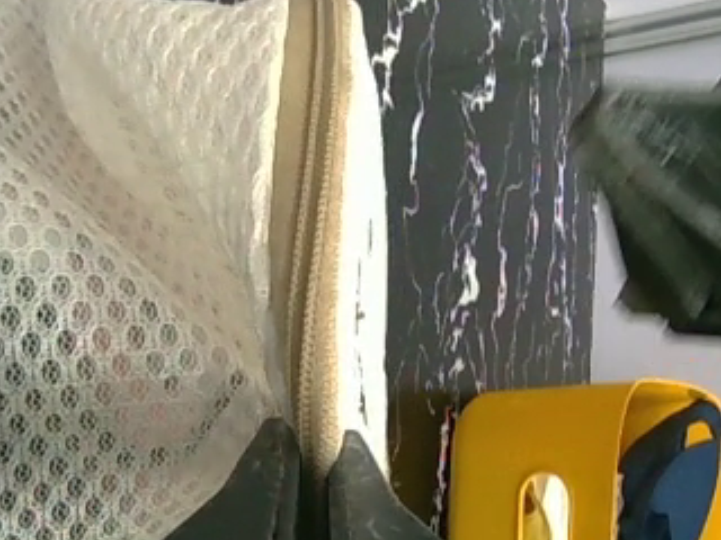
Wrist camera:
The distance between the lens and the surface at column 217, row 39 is 14.9 cm.
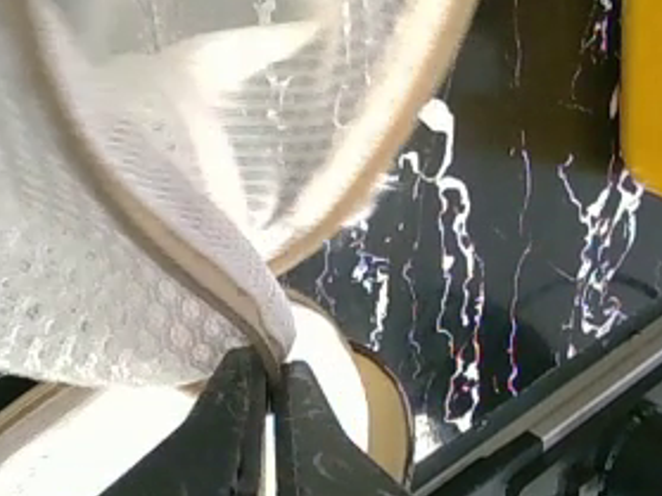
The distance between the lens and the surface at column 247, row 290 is 12.4 cm.
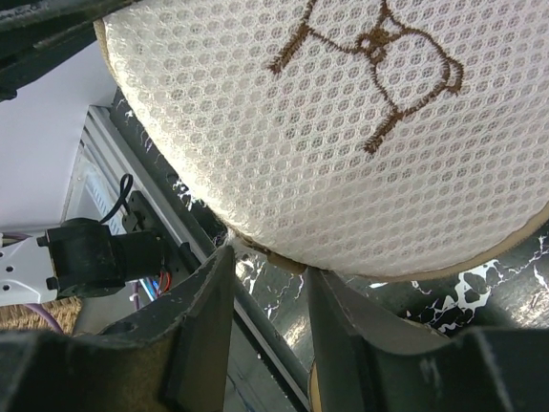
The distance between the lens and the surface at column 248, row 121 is 11.3 cm.
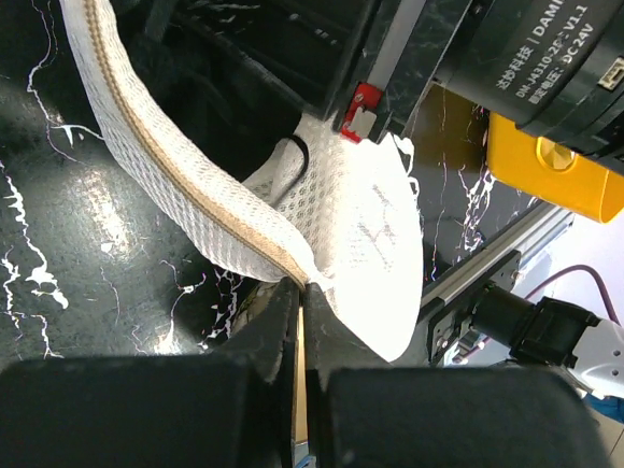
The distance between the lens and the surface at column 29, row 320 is 19.7 cm.
